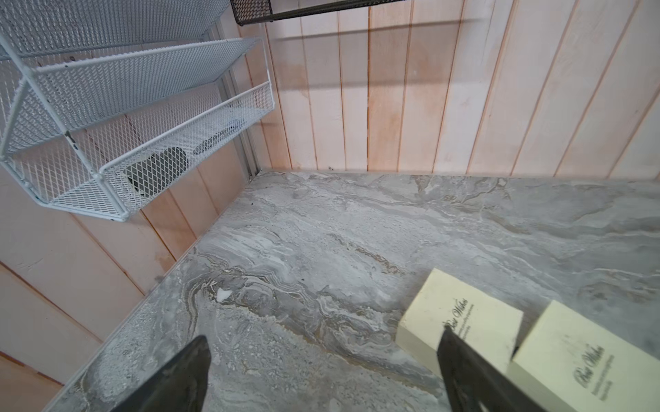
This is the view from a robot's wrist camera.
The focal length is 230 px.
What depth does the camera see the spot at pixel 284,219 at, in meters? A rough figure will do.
0.39

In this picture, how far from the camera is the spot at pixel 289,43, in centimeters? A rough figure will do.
40

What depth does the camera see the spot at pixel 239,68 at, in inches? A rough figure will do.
18

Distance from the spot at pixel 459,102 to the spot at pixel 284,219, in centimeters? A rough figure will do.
35

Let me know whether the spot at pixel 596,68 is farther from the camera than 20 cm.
yes

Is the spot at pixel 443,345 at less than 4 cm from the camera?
no

